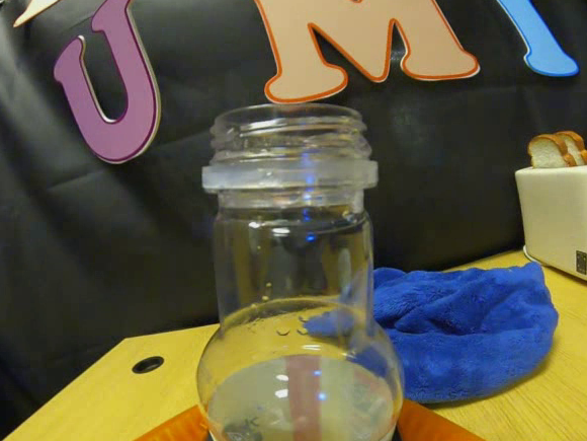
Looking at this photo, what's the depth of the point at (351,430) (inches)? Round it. 3 in.
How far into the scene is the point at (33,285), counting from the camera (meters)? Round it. 0.45 m.
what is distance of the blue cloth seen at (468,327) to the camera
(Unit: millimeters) 225 mm.
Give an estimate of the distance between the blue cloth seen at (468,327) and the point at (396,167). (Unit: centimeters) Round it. 29 cm.
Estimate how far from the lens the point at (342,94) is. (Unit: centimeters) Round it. 43 cm.
